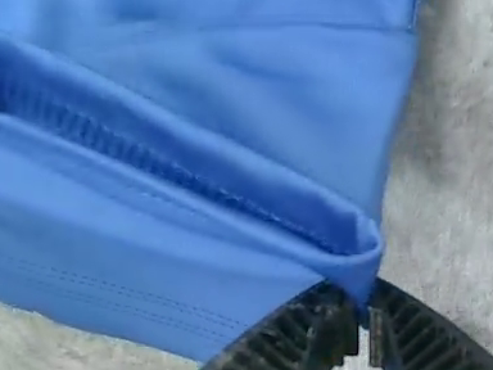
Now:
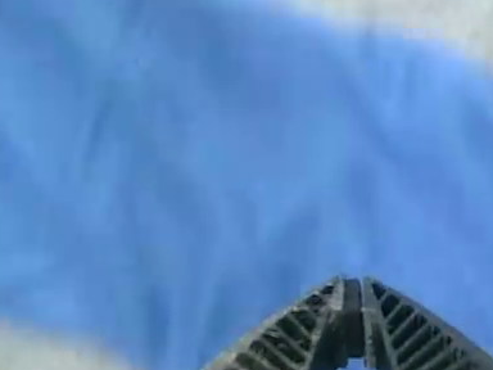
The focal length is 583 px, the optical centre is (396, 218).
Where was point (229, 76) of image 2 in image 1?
out of view
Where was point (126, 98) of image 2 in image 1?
out of view
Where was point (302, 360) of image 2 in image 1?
on the gripper
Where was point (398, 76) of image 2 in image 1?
out of view
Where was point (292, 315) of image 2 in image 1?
on the gripper
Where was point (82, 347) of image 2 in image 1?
out of view
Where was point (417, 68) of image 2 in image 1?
out of view
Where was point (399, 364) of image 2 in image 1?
on the gripper
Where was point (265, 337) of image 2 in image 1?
on the gripper
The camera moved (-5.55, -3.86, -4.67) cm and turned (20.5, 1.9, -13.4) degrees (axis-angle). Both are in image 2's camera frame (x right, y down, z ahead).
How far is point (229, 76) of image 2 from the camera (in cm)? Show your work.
In image 1: out of view, so can't triangulate
Estimated depth ≈ 23.5 cm
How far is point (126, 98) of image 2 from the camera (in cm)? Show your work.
In image 1: out of view, so can't triangulate
Estimated depth ≈ 23.6 cm
